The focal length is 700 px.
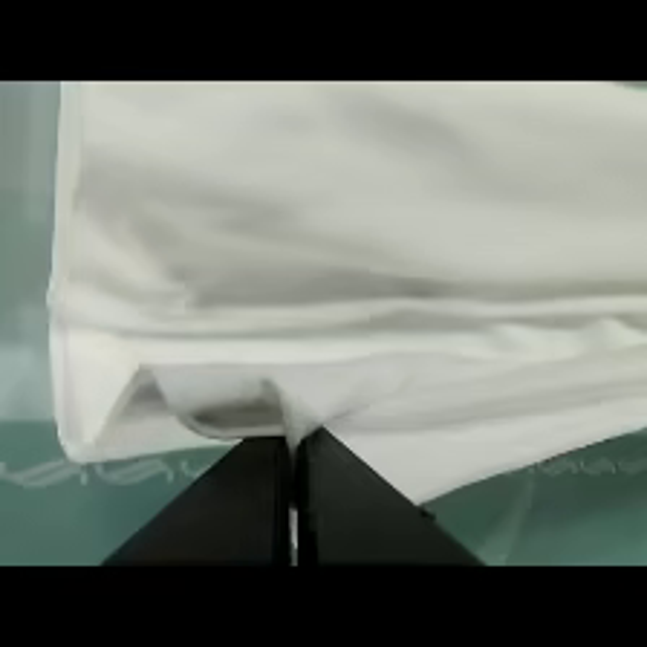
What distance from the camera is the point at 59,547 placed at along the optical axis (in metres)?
0.267

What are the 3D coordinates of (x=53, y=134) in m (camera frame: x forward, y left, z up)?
(0.247, 0.088, 0.071)

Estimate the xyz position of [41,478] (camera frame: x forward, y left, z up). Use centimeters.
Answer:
(26.2, 9.8, -5.4)

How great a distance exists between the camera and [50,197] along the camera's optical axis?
25.0 centimetres

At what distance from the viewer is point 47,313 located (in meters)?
0.255

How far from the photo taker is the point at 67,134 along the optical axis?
247mm

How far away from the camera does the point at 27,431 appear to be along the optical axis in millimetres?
258

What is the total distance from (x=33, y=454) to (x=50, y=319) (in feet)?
0.170

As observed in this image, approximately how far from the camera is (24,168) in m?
0.246

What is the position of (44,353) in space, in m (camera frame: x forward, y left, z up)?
(0.257, 0.095, -0.007)

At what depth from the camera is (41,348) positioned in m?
0.256

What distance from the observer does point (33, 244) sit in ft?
0.824

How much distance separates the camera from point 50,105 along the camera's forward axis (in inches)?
9.64
